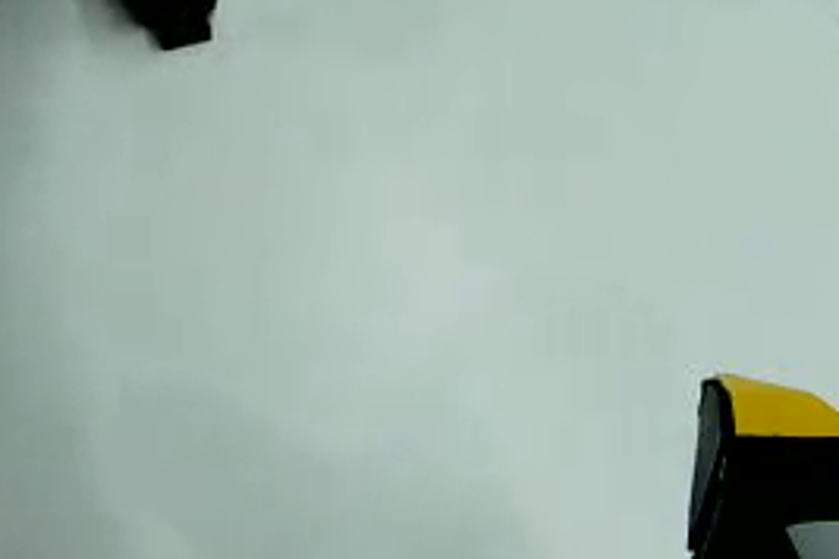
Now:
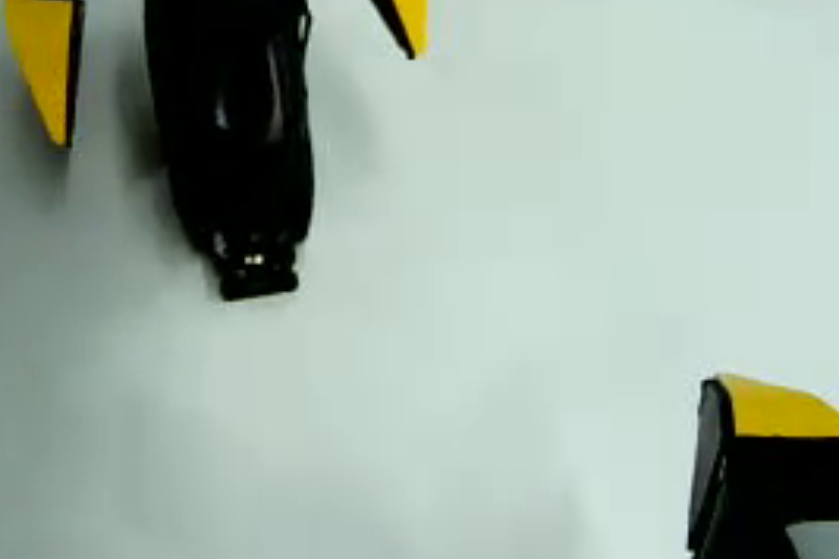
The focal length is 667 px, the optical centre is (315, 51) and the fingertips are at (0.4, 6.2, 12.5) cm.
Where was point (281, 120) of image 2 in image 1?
out of view
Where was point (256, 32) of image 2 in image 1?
out of view
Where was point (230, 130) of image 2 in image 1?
out of view
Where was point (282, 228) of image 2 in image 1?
[197, 5]
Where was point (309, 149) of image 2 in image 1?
out of view
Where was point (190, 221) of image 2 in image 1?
[131, 2]
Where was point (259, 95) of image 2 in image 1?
out of view
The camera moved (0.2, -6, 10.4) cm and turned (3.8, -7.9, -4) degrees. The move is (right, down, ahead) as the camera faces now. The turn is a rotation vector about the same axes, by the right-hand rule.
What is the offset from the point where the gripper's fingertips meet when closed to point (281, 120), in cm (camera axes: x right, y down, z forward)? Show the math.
Match in image 1: out of view, so can't triangulate
Depth by eye ≈ 18.5 cm
Right of the camera = (x - centre x) * depth / focal length = (281 - 315) * 18.5 / 667 = -0.9 cm
Down from the camera = (y - centre y) * depth / focal length = (120 - 51) * 18.5 / 667 = 1.9 cm
From the fingertips = (right, down, depth) - fingertips = (-0.9, 1.9, 18.5) - (0.4, 6.2, 12.5) = (-1.3, -4.3, 6.0) cm
Between the fingers? no
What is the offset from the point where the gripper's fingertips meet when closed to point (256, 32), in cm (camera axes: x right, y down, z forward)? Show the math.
Match in image 1: out of view, so can't triangulate
Depth by eye ≈ 18.7 cm
Right of the camera = (x - centre x) * depth / focal length = (256 - 315) * 18.7 / 667 = -1.7 cm
Down from the camera = (y - centre y) * depth / focal length = (32 - 51) * 18.7 / 667 = -0.5 cm
From the fingertips = (right, down, depth) - fingertips = (-1.7, -0.5, 18.7) - (0.4, 6.2, 12.5) = (-2.1, -6.7, 6.2) cm
Between the fingers? no
